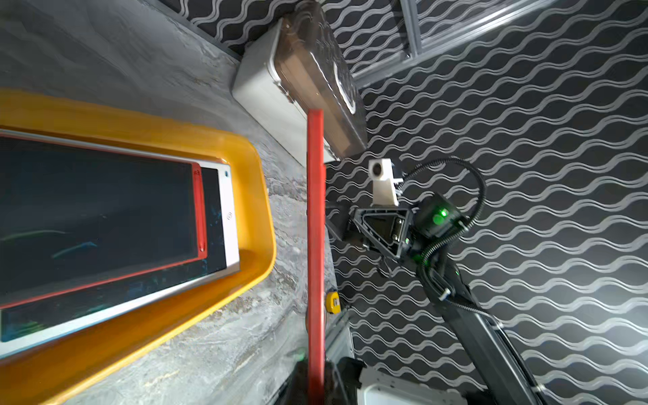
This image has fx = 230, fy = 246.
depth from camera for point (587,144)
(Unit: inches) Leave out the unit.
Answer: 20.6
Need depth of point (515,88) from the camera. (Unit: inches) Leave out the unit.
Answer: 23.5
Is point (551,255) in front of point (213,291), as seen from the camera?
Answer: nope
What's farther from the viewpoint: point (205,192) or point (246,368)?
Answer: point (246,368)
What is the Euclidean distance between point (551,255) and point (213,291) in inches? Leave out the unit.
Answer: 28.9
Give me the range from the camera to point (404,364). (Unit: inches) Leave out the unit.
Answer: 27.3
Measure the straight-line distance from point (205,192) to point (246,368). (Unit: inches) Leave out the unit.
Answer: 12.6
